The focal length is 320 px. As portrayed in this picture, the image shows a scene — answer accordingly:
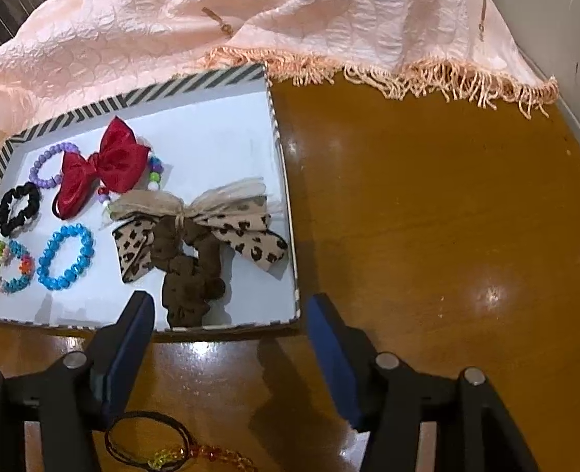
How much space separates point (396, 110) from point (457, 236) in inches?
5.03

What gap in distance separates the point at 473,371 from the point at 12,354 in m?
0.33

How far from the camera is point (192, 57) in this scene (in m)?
0.32

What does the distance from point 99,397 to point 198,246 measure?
0.15 metres

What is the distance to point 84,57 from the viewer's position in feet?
0.91

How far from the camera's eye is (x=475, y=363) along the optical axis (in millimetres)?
176

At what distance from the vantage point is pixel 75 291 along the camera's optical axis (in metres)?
0.21

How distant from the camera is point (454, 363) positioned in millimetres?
178

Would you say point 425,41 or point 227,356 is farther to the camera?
point 425,41

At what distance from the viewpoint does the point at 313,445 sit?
0.17m

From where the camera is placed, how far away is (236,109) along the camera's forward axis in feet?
0.91

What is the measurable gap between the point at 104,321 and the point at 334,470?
194 millimetres

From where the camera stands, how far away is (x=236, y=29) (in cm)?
30.6

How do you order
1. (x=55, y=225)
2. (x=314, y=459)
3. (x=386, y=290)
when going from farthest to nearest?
(x=55, y=225), (x=386, y=290), (x=314, y=459)

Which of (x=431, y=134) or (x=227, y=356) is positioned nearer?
(x=227, y=356)

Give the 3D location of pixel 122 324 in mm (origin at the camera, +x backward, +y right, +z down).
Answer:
(-87, -51, 29)

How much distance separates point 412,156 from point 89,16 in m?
0.37

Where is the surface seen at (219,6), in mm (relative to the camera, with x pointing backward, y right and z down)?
(-278, -66, -255)

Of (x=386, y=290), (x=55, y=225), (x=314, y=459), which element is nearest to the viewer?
(x=314, y=459)

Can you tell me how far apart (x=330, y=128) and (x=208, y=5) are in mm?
204

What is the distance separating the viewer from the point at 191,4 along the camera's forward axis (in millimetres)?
275

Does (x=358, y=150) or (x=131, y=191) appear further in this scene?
(x=358, y=150)

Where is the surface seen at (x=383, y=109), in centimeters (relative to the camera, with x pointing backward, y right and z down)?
(-26.8, 9.1, -11.4)
